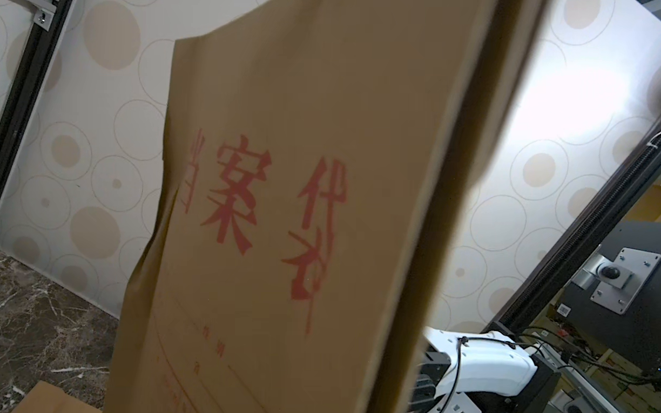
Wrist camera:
please estimate depth for the point at (x=65, y=405) 44.1 centimetres
Distance of the point at (x=579, y=13) from the lens? 70.9 centimetres
How far off is the point at (x=65, y=405) from the point at (x=531, y=209)? 85.4 centimetres
Range to the point at (x=25, y=75)? 61.1 centimetres
Would you say the point at (x=553, y=28) lies more than 51 centimetres from where the camera is? Write 1 for yes and 0 for no. 1
please estimate depth for the point at (x=531, y=209) 76.0 centimetres
Find the distance between the point at (x=530, y=133) and the camera. 73.5 centimetres
Estimate, in the real 3D scene, the distance from the point at (x=553, y=28) to the point at (x=530, y=133). 16.1 centimetres
